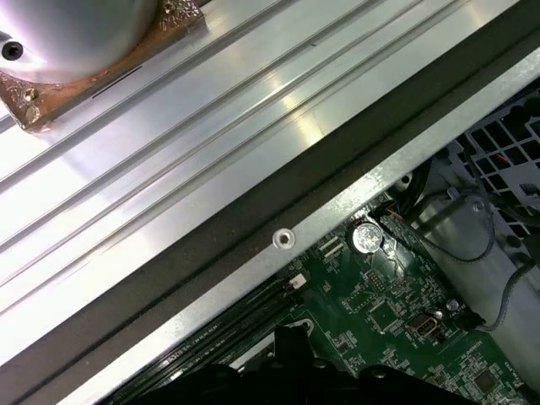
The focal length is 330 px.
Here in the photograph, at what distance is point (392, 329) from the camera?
22.0cm

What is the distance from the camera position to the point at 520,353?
235mm

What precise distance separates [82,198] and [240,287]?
21.6 cm

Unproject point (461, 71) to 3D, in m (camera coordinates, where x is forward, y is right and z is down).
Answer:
(0.081, 0.047, -0.033)

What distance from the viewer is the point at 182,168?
25.1cm

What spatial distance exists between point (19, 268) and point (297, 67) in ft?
0.836

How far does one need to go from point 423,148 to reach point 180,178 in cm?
20.0

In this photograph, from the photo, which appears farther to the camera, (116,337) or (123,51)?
(123,51)

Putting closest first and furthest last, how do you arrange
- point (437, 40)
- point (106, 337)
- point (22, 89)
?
point (106, 337), point (22, 89), point (437, 40)

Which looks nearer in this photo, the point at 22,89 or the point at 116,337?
the point at 116,337

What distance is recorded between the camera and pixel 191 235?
0.073 metres

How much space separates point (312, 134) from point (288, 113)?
0.025 meters

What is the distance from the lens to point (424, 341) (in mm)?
220

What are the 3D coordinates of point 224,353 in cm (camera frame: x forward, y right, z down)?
(21.3, -2.9, 9.4)

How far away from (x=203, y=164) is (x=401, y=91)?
7.52 inches

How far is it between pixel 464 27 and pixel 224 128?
213 mm

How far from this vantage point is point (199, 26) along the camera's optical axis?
258 millimetres

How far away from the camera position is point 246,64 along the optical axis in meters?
0.259

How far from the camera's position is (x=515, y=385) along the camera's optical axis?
0.219 m

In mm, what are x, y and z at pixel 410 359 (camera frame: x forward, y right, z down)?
(218, 92, 100)

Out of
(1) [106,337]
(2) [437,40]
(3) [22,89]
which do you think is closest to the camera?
(1) [106,337]

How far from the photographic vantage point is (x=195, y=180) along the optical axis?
25.1cm

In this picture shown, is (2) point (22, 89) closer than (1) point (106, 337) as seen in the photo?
No
